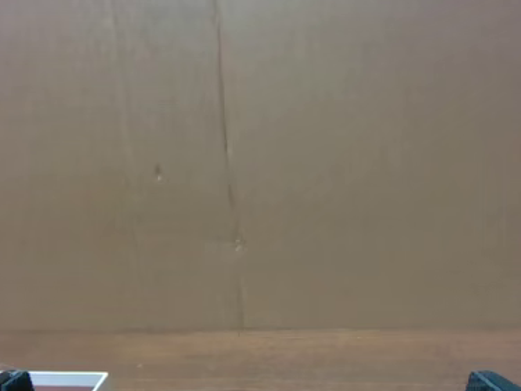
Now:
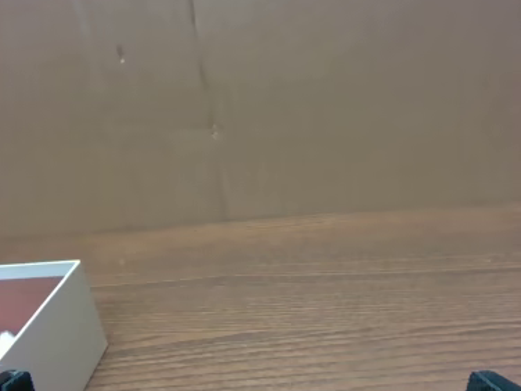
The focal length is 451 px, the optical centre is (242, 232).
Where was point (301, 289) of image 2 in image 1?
out of view
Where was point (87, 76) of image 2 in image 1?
[126, 190]
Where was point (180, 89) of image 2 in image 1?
[209, 206]
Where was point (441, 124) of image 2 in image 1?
[450, 251]
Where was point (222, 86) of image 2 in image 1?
[247, 206]
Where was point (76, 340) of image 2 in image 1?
out of view
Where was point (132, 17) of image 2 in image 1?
[171, 143]
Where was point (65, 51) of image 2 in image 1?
[109, 168]
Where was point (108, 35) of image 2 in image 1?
[149, 157]
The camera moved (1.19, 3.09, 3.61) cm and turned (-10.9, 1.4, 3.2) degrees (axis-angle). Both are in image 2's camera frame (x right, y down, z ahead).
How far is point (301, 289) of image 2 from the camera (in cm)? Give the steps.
Match in image 1: out of view, so can't triangulate
Depth ≈ 46.7 cm
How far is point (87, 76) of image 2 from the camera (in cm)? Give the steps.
Match in image 1: (126, 190)
Lens distortion: small
With the camera's turn undone = (126, 190) rotated by (10.9, -1.4, -3.2) degrees = (105, 108)
Parallax in y = 108 - 76 = 32 px
Pixels from centre = 108 - 232 = -124 px
Depth = (focal length · move down - pixels from centre · move ahead) / parallax = (451 · 3.09 - (-124) · 3.61) / 32 = (1393.59 - (-447.64)) / 32 = 1841.23 / 32 = 57.5 cm
